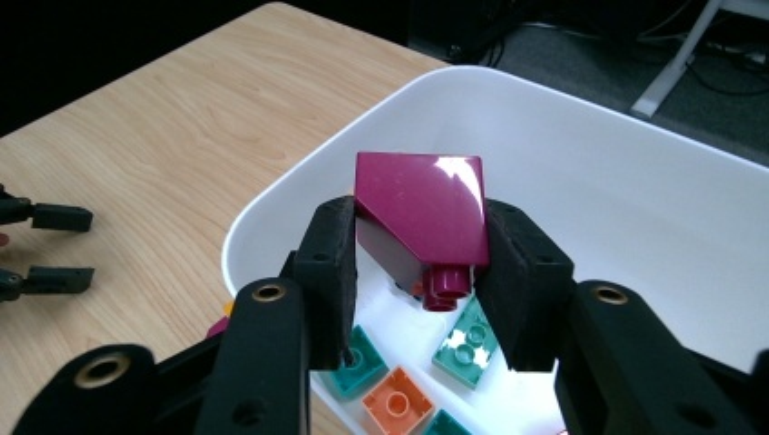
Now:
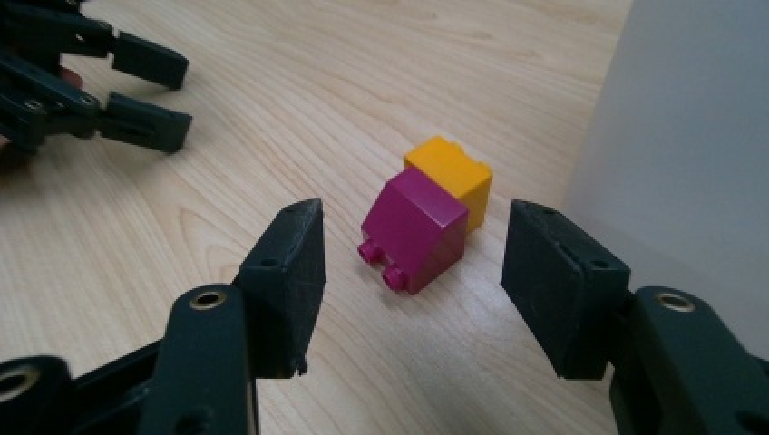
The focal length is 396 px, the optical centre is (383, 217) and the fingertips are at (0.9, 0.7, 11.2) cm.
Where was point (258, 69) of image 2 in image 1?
[149, 210]
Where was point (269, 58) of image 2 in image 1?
[158, 199]
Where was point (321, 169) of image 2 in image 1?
[187, 301]
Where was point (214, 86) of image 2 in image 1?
[115, 227]
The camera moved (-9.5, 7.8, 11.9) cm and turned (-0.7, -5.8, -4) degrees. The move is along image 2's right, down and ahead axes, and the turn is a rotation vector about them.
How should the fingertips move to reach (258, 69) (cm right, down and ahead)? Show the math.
Match in image 1: (149, 210)
Lens distortion: small
With the camera's turn undone = (149, 210) rotated by (0.7, 5.8, 4) degrees = (201, 192)
Parallax in y = 192 - 69 = 123 px
Pixels from centre = 192 - 217 = -25 px
Depth = (focal length * move down - pixels from centre * move ahead) / parallax = (396 * 7.8 - (-25) * 11.9) / 123 = (3088.8 - (-297.5)) / 123 = 3386.3 / 123 = 27.5 cm
Right of the camera = (x - centre x) * depth / focal length = (258 - 383) * 27.5 / 396 = -8.7 cm
Down from the camera = (y - centre y) * depth / focal length = (69 - 217) * 27.5 / 396 = -10.3 cm
From the fingertips = (right, down, depth) - fingertips = (-8.7, -10.3, 27.5) - (0.9, 0.7, 11.2) = (-9.6, -11.0, 16.3) cm
Would closing now pinch that exact spot? no
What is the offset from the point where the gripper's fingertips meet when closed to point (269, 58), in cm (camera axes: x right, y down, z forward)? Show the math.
Match in image 1: (158, 199)
Lens distortion: small
With the camera's turn undone = (158, 199) rotated by (0.7, 5.8, 4) degrees = (210, 182)
Parallax in y = 182 - 58 = 124 px
Pixels from centre = 182 - 217 = -35 px
Depth = (focal length * move down - pixels from centre * move ahead) / parallax = (396 * 7.8 - (-35) * 11.9) / 124 = (3088.8 - (-416.5)) / 124 = 3505.3 / 124 = 28.3 cm
Right of the camera = (x - centre x) * depth / focal length = (269 - 383) * 28.3 / 396 = -8.1 cm
Down from the camera = (y - centre y) * depth / focal length = (58 - 217) * 28.3 / 396 = -11.4 cm
From the fingertips = (right, down, depth) - fingertips = (-8.1, -11.4, 28.3) - (0.9, 0.7, 11.2) = (-9.0, -12.1, 17.1) cm
Would closing now pinch that exact spot? no
